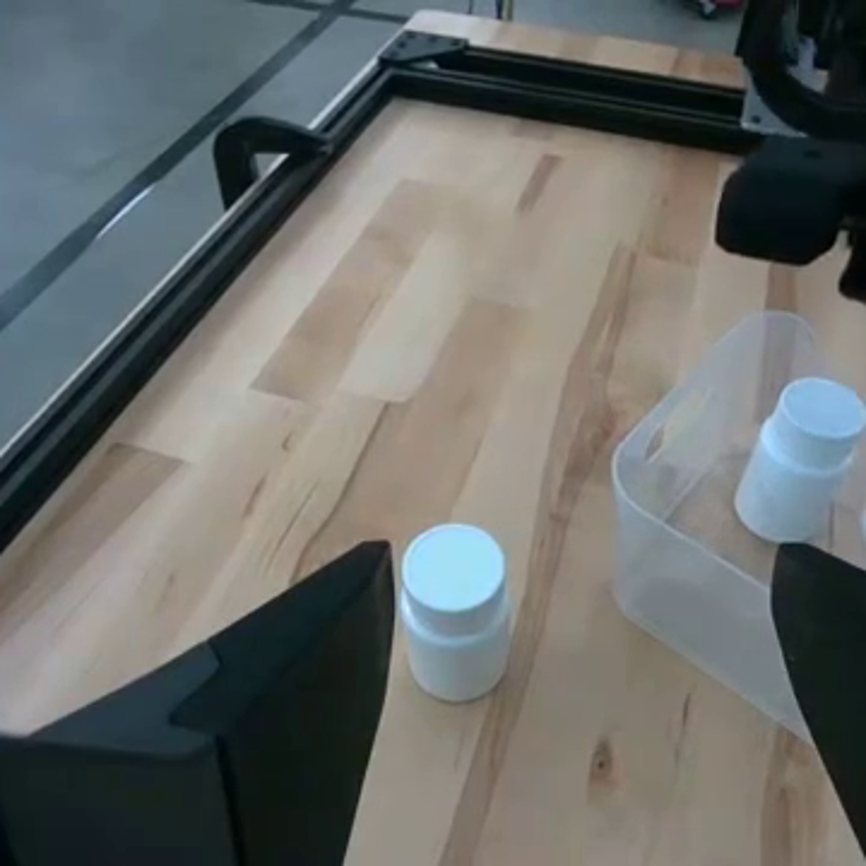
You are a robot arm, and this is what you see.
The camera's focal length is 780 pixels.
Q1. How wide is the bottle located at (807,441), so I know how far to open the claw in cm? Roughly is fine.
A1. 4cm

